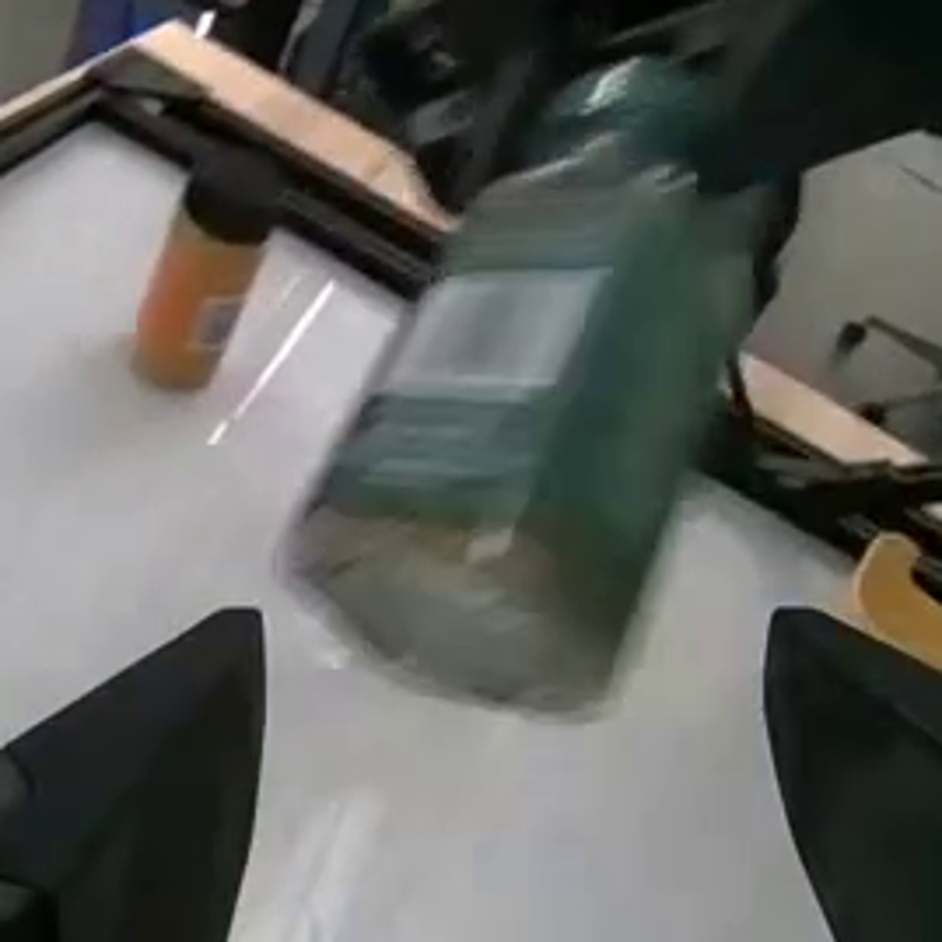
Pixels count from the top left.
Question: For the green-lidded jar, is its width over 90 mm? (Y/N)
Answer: N

